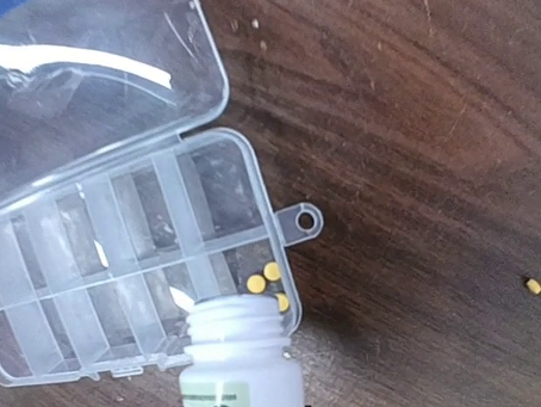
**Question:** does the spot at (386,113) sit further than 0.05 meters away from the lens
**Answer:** yes

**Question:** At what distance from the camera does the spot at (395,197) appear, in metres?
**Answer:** 0.124

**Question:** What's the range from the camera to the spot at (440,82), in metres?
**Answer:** 0.118

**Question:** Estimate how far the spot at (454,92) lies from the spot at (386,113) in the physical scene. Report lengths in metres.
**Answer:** 0.025

